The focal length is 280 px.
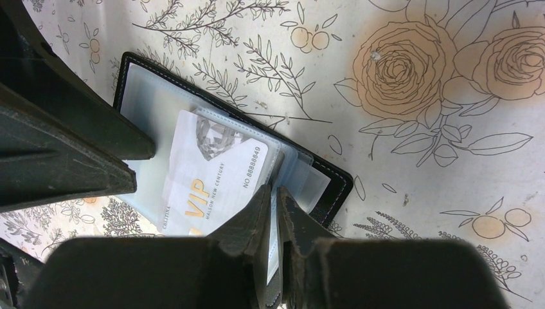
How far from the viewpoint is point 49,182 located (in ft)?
0.426

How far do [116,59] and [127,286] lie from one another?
7.80 inches

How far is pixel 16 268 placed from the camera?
333 mm

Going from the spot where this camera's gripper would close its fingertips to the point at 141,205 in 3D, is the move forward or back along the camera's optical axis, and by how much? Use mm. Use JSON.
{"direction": "forward", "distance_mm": 61}

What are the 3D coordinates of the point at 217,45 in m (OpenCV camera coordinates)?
(-0.032, -0.062, 0.153)

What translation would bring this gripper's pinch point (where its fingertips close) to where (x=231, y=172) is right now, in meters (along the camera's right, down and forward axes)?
(-0.023, -0.010, 0.005)

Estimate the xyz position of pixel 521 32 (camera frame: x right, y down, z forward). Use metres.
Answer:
(0.090, -0.046, 0.101)

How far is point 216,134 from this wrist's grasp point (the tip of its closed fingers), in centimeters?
4.4

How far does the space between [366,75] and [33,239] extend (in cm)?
37.3

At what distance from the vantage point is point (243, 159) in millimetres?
150

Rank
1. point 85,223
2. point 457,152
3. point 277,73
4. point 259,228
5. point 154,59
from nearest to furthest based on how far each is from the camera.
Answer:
point 259,228 < point 457,152 < point 277,73 < point 154,59 < point 85,223

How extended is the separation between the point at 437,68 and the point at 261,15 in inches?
3.35

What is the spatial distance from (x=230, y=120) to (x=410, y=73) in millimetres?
92

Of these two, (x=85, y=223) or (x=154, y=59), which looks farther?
(x=85, y=223)

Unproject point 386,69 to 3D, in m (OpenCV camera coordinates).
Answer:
(0.049, -0.039, 0.122)

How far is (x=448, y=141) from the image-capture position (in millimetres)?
118

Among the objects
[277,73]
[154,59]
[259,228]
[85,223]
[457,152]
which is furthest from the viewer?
[85,223]

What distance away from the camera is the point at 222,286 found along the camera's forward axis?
4.7 centimetres

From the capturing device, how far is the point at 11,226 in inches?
12.43

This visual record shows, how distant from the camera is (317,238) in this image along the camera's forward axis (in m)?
0.079

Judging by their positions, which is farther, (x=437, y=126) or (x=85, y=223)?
(x=85, y=223)

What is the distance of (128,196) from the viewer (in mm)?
215

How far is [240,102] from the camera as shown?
6.10 inches

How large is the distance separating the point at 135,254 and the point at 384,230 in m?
0.130

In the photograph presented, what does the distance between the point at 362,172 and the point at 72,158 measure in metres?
0.137

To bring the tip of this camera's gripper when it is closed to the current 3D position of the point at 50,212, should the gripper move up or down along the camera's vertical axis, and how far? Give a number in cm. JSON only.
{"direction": "down", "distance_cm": 3.5}

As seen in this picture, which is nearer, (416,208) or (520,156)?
(520,156)
